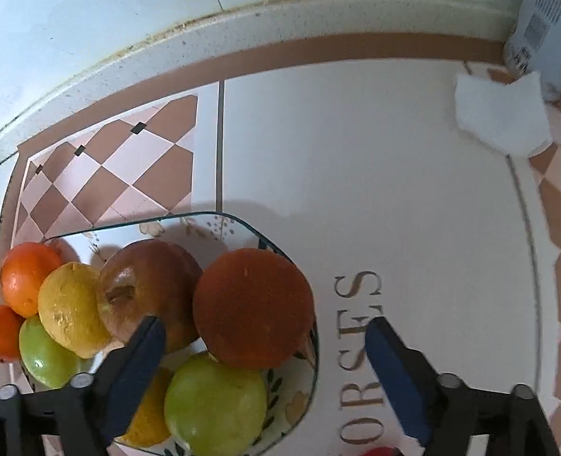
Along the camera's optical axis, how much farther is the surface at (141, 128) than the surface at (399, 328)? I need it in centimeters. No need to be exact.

The surface at (141, 128) is 8 centimeters farther back.

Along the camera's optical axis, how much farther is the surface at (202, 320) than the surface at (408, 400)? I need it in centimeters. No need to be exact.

The surface at (202, 320) is 5 centimeters farther back.

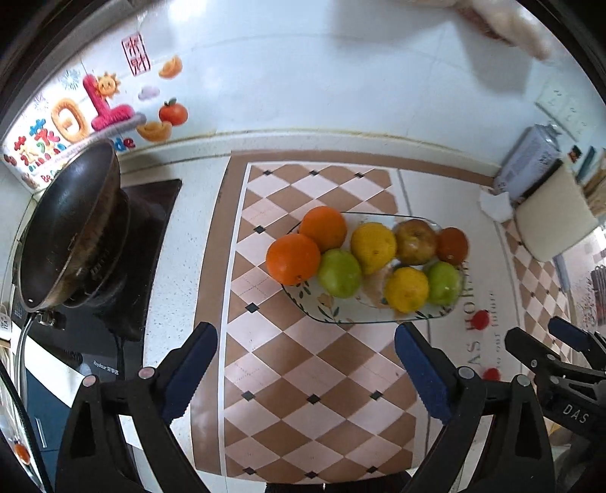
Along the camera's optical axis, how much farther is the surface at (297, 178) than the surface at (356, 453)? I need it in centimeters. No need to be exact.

The surface at (297, 178) is 17 centimeters farther back.

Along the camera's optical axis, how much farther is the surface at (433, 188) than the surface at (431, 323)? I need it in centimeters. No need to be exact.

The surface at (433, 188) is 10 centimeters farther back.

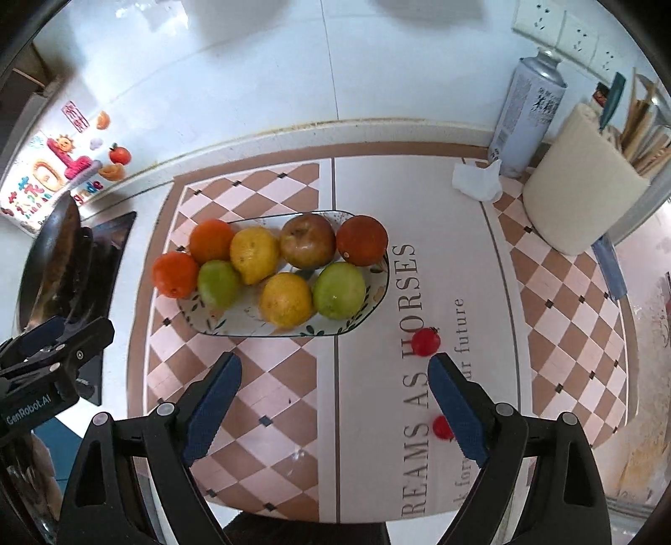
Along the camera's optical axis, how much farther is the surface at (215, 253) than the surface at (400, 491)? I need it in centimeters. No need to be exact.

The surface at (215, 253) is 8 centimeters farther back.

